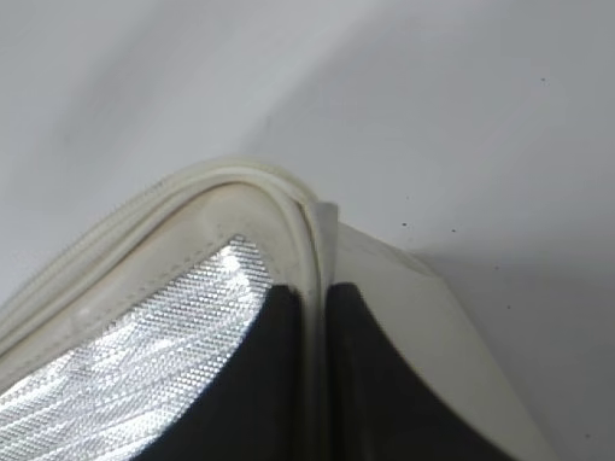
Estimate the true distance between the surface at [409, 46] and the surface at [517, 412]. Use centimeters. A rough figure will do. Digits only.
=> 15
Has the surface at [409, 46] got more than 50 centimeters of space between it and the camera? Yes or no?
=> No
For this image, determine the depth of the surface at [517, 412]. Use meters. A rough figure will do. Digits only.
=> 0.19
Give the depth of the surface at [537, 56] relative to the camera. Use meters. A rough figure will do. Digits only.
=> 0.21
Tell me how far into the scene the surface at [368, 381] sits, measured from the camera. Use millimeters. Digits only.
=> 83
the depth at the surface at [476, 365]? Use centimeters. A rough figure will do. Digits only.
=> 20
